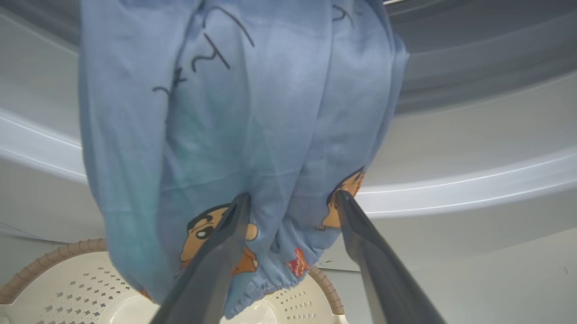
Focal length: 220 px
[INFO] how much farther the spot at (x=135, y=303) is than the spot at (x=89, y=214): 65 millimetres
